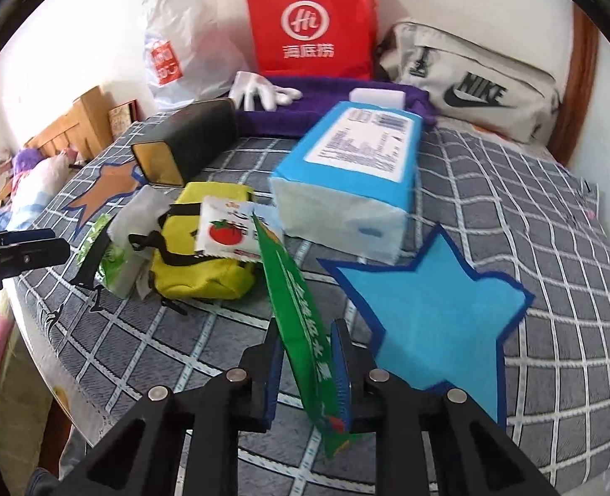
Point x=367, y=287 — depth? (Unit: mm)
162 millimeters.
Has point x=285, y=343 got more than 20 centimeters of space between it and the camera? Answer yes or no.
No.
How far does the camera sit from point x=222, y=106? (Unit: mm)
272 millimeters.
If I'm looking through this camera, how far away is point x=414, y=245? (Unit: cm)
18.5 centimeters.
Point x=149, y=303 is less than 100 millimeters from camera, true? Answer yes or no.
No.
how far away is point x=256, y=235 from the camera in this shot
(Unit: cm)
16.7 centimeters.
